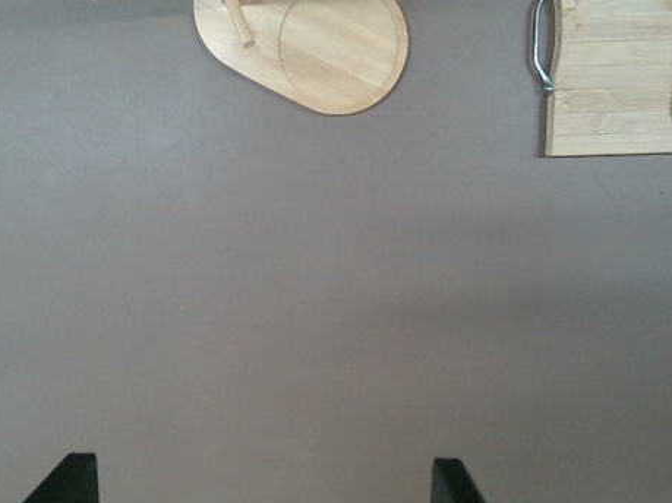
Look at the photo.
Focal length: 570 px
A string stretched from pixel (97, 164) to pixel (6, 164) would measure 97 millimetres.
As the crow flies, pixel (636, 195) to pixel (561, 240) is 90 millimetres.
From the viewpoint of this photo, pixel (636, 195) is 623 millimetres away.
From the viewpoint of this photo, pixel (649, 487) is 674 millimetres away.
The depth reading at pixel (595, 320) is 641 millimetres.
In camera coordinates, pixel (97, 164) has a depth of 586 millimetres.
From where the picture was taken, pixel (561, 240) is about 626 millimetres away.
